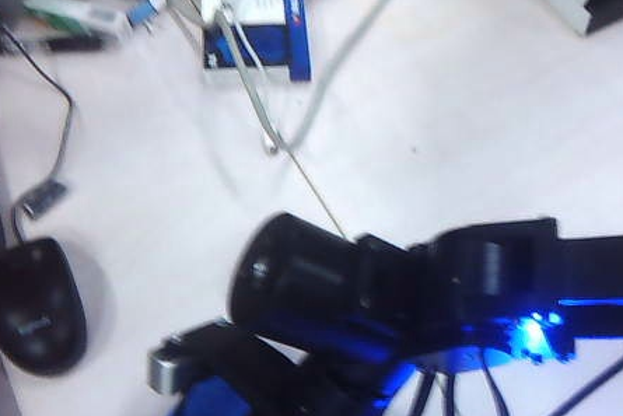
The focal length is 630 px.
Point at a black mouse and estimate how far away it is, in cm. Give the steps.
Position in the image: (31, 304)
Opposite edges: (12, 247), (55, 375)
Size in pixels = sqrt((55 - 12)**2 + (375 - 247)**2) = 135 px
Physical size ~ 10.4 cm
Depth = focal length * physical size / size in pixels = 630 * 10.4 / 135 = 48.5 cm
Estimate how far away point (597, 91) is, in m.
0.621
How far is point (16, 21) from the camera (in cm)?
60.4
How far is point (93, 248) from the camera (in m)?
0.511
